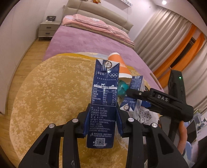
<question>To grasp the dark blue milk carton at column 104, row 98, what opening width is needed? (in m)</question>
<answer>Looks like 0.032 m.</answer>
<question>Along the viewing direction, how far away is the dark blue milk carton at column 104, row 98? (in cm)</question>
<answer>Looks like 10.0 cm.</answer>
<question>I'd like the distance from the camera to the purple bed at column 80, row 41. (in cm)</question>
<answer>74.2 cm from the camera.</answer>
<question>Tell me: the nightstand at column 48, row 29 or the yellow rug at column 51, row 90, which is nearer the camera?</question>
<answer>Going with the yellow rug.</answer>
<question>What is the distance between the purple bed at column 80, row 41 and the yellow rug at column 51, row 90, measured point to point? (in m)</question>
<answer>Around 0.778 m.</answer>
